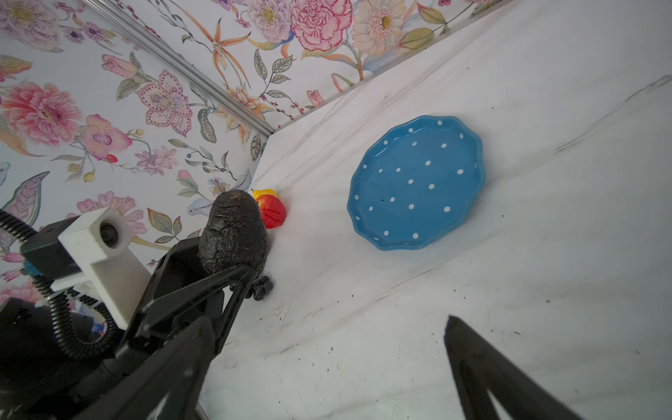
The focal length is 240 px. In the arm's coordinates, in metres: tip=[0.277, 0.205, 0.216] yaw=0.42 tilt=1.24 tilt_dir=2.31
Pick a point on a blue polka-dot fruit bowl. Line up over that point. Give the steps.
Blue polka-dot fruit bowl: pixel (418, 178)
Spot straight below the gripper: (479, 368)
Gap right in the image ~ 0.000 m
Gap up in the image ~ 0.206 m
Image right, in the arm's axes = (cos(yaw), sin(yaw)) = (cos(0.42), sin(0.42)) = (0.913, 0.408)
Image up, in the arm's axes = (-sin(yaw), cos(yaw)) = (-0.408, 0.913)
Move = gap right * image right + gap up * image up = 0.000 * (0.913, 0.408) + 0.206 * (-0.408, 0.913) = (-0.084, 0.188) m
New position = tip + move = (0.277, 0.205) + (-0.084, 0.188) = (0.193, 0.393) m
Distance to move = sqrt((-0.084)**2 + 0.188**2) = 0.206 m
Already lined up (within 0.02 m)? 0.206 >= 0.02, so no
